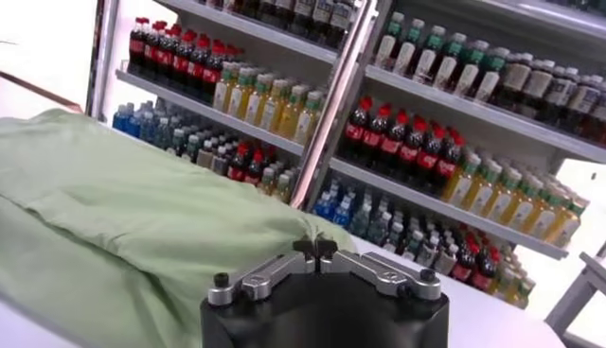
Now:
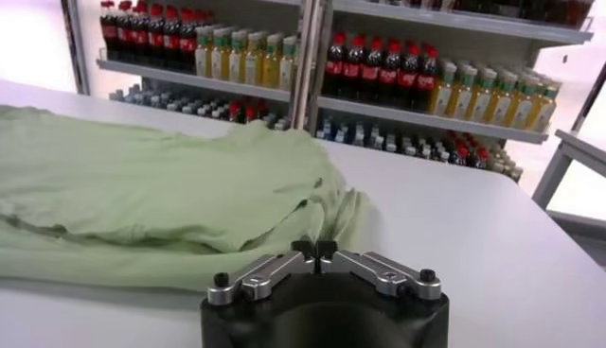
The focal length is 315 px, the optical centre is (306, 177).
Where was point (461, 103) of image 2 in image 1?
[480, 198]
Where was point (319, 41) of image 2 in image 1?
[345, 102]
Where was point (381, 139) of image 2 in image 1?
[388, 215]
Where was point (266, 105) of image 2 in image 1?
[276, 153]
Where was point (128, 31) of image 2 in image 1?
[155, 50]
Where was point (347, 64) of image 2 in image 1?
[368, 132]
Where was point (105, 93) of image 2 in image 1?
[116, 103]
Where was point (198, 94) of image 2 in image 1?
[209, 125]
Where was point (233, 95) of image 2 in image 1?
[244, 135]
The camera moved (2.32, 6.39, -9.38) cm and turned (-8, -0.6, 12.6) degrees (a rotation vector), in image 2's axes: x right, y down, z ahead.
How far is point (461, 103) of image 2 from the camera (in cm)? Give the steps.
In image 1: (480, 198)
Lens distortion: small
With the camera's turn undone = (480, 198) rotated by (8, 0.6, -12.6) degrees = (481, 115)
Shift in x = 481 − 461 = 20 px
Pixels from centre = 481 − 306 = 175 px
Depth = (focal length × move right − pixels from centre × move ahead) / shift = (315 × 2.32 − 175 × (-9.38)) / 20 = (730.8 − (-1641.5)) / 20 = 2372.3 / 20 = 118.6 cm
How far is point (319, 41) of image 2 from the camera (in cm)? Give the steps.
In image 1: (345, 102)
Lens distortion: small
With the camera's turn undone = (345, 102) rotated by (8, 0.6, -12.6) degrees = (327, 46)
Shift in x = 327 − 319 = 8 px, too small to triangulate
Estimated depth ≈ 115.7 cm
